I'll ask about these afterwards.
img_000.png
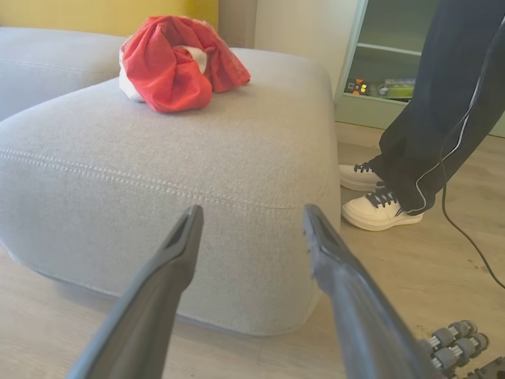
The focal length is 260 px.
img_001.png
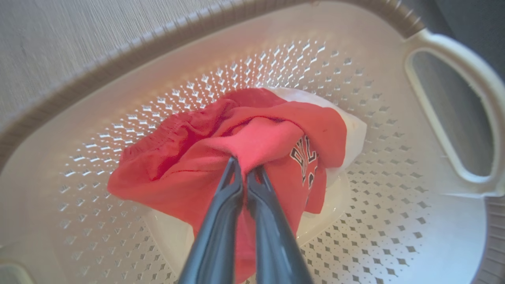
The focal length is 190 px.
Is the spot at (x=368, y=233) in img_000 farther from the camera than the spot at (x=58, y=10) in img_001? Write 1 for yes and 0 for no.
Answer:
1
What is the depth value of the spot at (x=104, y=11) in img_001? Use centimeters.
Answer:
28.3
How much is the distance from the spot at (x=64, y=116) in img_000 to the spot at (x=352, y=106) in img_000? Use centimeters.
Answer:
143.1
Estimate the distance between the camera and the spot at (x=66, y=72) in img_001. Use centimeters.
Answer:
26.9
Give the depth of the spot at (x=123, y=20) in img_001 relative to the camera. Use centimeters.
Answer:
28.4
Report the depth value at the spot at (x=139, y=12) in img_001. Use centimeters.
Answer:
28.7
